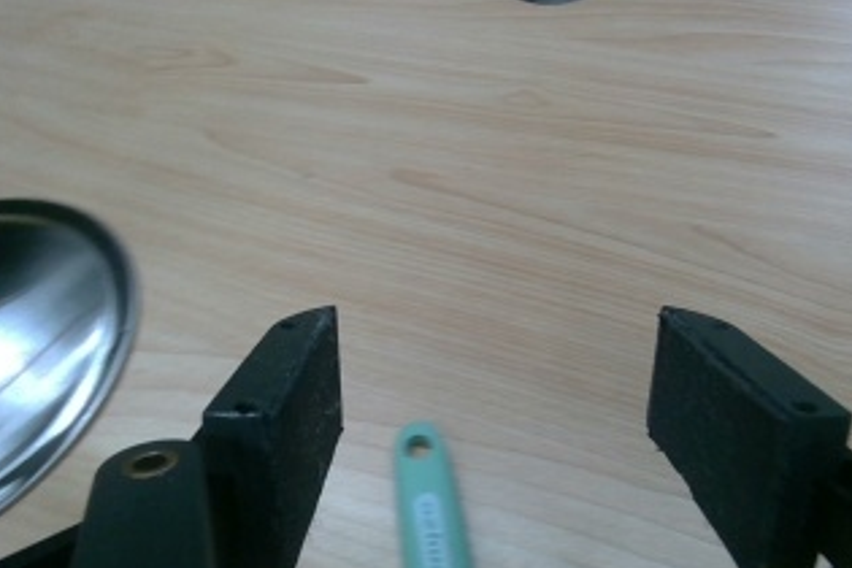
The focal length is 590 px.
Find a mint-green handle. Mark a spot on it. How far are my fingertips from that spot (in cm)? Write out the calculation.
Where the fingertips would meet: pixel (494, 344), depth ~ 11.2 cm
Mint-green handle: pixel (431, 520), depth ~ 15.3 cm
Ahead = object depth - fingertip depth = 15.3 - 11.2 = 4.1 cm
Right of the fingertips ~ -1.3 cm
Down from the fingertips ~ 4.8 cm
Distance = sqrt(ahead**2 + right**2 + down**2) = sqrt(4.1**2 + (-1.3)**2 + 4.8**2) = 6.4 cm
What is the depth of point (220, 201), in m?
0.236
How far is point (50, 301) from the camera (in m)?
0.208
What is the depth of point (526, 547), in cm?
15.6
